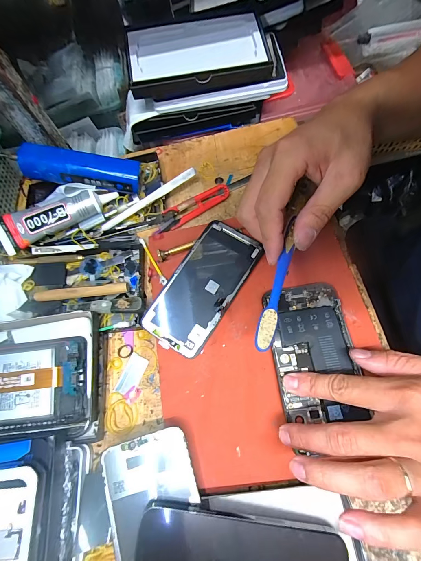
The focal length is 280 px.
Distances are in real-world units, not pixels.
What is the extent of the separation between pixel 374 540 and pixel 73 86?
2.462ft

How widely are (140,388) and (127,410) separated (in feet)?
0.07

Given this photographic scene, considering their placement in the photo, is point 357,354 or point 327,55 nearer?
point 357,354

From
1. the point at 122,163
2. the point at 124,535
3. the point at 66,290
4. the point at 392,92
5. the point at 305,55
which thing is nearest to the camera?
the point at 124,535

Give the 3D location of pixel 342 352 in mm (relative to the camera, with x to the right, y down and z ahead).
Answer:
(117, 63, 250)

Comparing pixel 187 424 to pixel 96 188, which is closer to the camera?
pixel 187 424

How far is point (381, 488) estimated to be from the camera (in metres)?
0.16

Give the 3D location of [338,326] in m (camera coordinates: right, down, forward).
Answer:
(0.118, 0.042, 0.260)

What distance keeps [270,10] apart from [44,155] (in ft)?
1.14

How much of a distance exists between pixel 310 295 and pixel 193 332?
121 millimetres

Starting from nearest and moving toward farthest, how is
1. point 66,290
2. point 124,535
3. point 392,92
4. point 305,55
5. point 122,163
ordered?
1. point 124,535
2. point 392,92
3. point 66,290
4. point 122,163
5. point 305,55

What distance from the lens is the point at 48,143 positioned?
1.065 feet

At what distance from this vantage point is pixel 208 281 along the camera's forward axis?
0.29m

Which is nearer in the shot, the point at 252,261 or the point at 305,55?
the point at 252,261

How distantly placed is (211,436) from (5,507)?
0.16 metres

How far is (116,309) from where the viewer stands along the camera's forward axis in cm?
28.2

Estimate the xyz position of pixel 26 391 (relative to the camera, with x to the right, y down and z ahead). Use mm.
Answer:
(-162, 97, 249)

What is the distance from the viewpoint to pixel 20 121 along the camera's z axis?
29.7 centimetres

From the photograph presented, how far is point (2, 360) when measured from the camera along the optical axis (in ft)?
0.84

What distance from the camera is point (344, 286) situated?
28.1cm

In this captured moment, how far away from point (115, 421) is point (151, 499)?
0.239ft

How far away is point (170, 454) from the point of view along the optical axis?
0.23 meters

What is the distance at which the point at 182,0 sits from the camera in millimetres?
424
